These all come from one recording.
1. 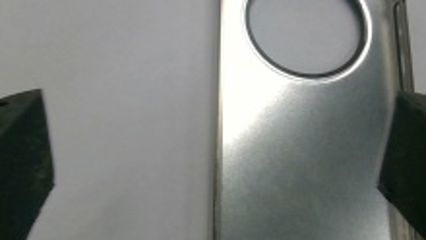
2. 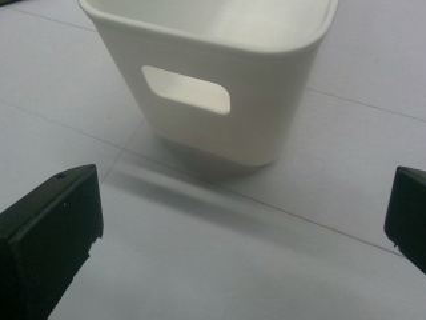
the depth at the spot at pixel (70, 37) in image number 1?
Somewhere near 170 millimetres.
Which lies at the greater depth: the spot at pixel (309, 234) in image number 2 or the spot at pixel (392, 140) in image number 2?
Looks like the spot at pixel (392, 140) in image number 2.
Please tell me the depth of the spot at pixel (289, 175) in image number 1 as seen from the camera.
Somewhere near 163 millimetres.
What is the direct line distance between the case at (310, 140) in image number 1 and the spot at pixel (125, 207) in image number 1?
Just about 77 millimetres.
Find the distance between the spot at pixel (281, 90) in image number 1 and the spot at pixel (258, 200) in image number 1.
Looks like 47 millimetres.
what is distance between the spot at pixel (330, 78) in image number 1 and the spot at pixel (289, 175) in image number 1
They're about 46 millimetres apart.
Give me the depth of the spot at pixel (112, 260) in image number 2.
159 millimetres.
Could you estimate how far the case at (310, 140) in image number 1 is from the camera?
The depth is 169 millimetres.
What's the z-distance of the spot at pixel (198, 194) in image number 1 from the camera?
Looks like 155 millimetres.
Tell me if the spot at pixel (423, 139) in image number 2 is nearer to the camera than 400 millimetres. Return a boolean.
true
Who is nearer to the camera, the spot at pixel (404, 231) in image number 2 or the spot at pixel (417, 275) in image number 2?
I'd say the spot at pixel (404, 231) in image number 2.
